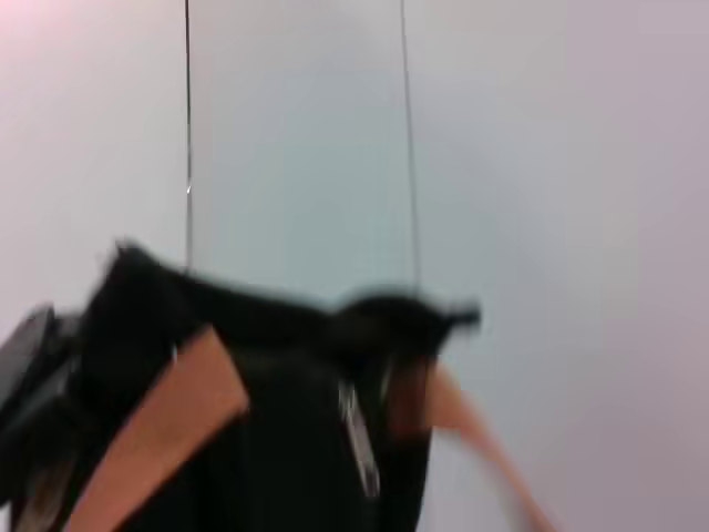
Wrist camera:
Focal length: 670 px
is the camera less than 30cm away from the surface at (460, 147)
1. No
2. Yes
1
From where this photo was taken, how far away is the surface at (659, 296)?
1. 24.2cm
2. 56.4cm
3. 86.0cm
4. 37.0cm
2
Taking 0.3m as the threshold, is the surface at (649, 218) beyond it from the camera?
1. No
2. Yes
2
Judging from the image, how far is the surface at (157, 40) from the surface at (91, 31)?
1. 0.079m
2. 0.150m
1
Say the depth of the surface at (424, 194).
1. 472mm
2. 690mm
2
